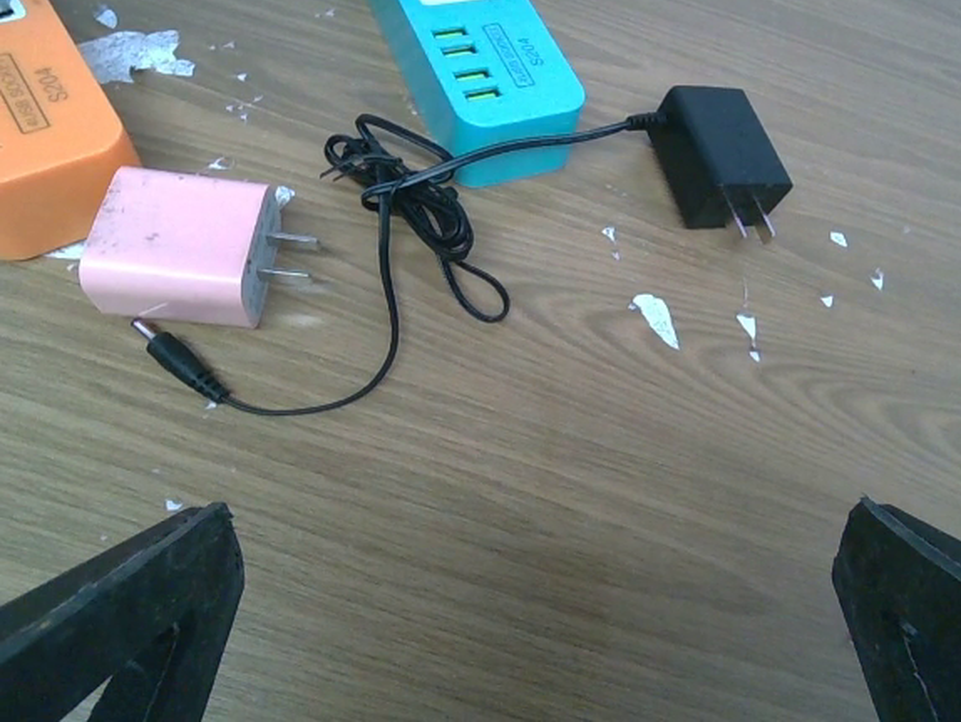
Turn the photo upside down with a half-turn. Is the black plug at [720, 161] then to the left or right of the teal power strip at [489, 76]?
Left
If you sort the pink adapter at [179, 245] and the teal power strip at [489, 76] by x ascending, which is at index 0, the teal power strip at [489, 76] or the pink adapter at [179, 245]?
The pink adapter
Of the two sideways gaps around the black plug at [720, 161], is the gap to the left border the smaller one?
No
